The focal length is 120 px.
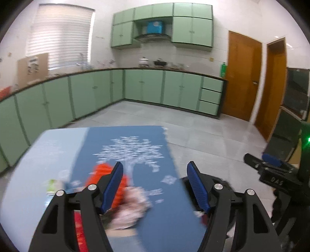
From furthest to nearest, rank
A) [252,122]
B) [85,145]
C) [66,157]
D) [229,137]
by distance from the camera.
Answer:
[252,122], [229,137], [85,145], [66,157]

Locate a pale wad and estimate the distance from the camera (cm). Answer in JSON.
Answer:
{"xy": [131, 206], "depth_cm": 17.8}

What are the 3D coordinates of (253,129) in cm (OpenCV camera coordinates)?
(200.0, 3.4, 181.6)

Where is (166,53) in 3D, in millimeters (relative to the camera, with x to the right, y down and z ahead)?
(257, -1676, 2355)

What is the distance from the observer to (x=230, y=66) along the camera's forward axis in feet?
6.371

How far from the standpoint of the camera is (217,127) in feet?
5.617

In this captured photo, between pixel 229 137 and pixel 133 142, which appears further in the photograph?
pixel 229 137

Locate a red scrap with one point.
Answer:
[79, 229]

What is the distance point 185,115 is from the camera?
206.6 cm

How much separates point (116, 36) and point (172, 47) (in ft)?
4.474

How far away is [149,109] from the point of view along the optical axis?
2.215 metres

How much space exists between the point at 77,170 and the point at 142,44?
3.074m

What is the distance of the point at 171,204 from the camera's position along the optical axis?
21.2 centimetres

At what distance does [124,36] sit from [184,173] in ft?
9.458

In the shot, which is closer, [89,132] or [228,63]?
[89,132]

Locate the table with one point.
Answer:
(48, 147)

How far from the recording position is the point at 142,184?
0.841 feet

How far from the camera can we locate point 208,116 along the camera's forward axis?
6.850 ft

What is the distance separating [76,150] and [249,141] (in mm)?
2045

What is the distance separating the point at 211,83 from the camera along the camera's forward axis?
5.991ft
